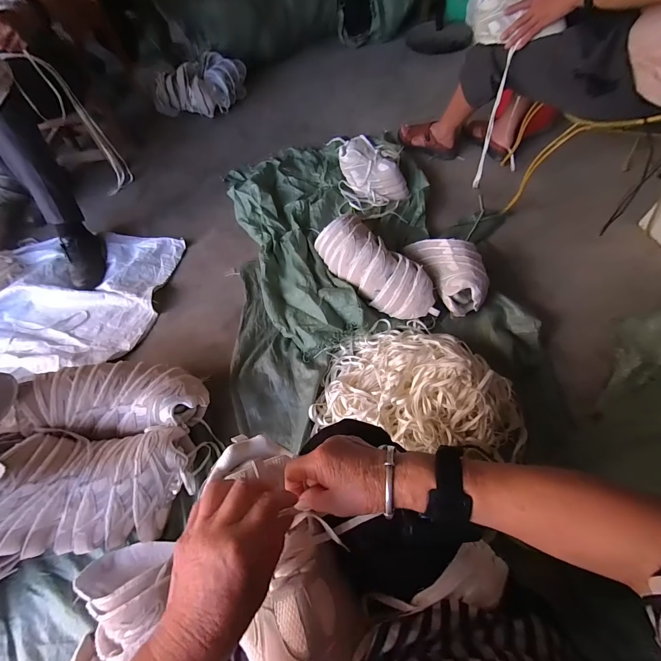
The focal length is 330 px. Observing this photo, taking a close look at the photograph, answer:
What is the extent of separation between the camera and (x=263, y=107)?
71.09 inches

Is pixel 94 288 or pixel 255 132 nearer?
pixel 94 288

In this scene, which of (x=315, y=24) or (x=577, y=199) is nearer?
(x=577, y=199)

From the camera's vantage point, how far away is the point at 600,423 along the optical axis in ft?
2.656

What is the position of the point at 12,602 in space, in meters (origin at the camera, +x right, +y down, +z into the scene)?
(-0.666, 0.569, 0.687)

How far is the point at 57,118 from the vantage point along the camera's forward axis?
3.742ft

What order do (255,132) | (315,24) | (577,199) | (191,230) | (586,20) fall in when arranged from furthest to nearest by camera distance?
(315,24) → (255,132) → (191,230) → (577,199) → (586,20)

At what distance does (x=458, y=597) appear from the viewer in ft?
1.096

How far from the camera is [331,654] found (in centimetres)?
29.7

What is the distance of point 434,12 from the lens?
2046 mm

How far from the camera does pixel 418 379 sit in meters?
0.752

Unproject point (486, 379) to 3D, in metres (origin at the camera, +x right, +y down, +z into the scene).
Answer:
(0.350, 0.111, 0.736)

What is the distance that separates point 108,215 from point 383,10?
2.007m

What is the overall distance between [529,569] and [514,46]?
1.230 m

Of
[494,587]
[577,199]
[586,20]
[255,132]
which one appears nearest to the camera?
[494,587]

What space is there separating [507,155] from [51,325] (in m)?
1.805

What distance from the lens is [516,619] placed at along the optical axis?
32.5 centimetres

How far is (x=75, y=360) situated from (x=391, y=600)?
103.8 centimetres

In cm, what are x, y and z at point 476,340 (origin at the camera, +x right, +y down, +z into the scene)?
(43.9, 2.9, 98.6)

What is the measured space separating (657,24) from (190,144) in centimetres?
170.4

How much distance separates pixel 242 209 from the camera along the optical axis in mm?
1277

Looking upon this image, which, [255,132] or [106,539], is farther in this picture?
[255,132]

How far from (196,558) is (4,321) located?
1326 millimetres
